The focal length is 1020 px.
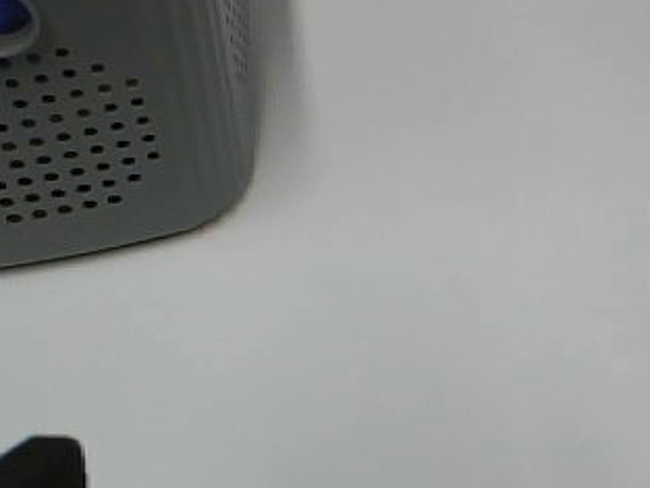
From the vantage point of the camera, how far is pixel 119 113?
423 mm

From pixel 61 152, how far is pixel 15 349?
0.09m

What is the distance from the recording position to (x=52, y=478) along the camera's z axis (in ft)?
0.36

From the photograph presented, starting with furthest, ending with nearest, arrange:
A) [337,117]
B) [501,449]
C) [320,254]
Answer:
[337,117]
[320,254]
[501,449]

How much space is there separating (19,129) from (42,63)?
36mm

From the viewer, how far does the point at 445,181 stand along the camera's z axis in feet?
1.65

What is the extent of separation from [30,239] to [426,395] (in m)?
0.19

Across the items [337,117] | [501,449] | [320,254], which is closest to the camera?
[501,449]

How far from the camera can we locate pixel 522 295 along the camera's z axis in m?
0.45

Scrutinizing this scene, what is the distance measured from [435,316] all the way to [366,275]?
4.0cm

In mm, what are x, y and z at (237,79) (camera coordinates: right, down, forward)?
(-39, -75, 474)

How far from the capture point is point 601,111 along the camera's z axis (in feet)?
1.73

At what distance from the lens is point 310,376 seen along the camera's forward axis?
0.44m

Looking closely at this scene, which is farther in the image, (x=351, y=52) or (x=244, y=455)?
(x=351, y=52)

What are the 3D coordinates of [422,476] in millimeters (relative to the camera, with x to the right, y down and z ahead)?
(38, 91, 400)

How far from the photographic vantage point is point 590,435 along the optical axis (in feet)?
1.32

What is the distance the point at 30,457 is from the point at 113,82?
0.31m

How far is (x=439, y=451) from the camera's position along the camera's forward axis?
1.333 ft

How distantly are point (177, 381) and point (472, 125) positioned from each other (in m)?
0.20

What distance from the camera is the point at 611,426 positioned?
406 millimetres

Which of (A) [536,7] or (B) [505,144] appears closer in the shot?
(B) [505,144]

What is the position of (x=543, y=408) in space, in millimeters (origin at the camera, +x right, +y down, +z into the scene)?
(89, 68, 414)
